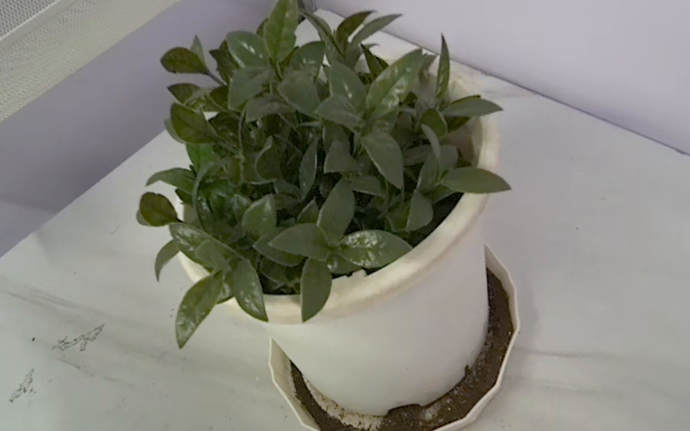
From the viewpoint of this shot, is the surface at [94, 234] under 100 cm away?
yes
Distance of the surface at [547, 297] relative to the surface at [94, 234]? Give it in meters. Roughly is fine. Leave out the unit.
0.42
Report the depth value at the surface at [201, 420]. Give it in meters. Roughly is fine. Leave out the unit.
0.37
